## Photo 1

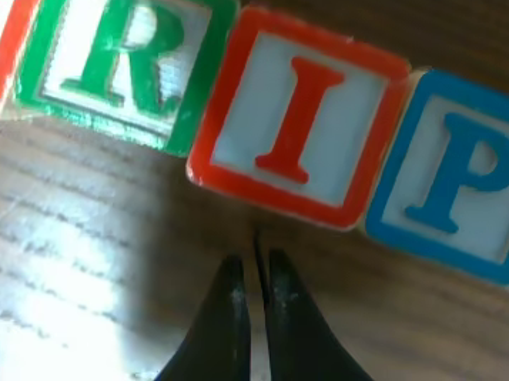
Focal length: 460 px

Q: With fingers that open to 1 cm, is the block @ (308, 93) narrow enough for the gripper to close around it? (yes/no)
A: No
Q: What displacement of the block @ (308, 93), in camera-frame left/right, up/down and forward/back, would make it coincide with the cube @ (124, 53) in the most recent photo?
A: Left: 2.9 cm, up: 0.6 cm, back: 0.2 cm
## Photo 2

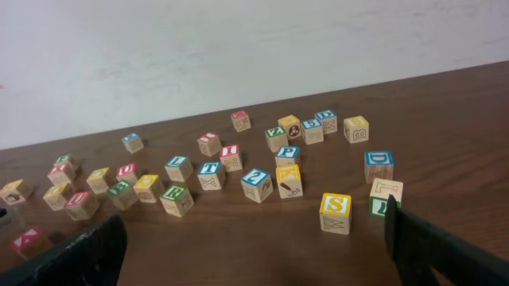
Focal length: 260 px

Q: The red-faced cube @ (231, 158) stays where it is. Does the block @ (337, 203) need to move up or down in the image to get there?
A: Up
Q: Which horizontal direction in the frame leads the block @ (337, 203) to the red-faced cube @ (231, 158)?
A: Left
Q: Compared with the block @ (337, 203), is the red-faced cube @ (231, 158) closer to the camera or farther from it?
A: Farther
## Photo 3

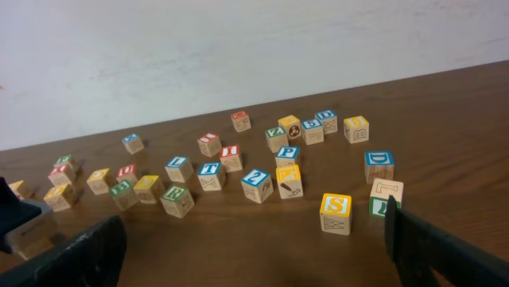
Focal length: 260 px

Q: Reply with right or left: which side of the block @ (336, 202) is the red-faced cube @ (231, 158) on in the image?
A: Left
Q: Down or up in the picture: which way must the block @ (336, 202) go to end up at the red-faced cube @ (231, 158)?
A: Up
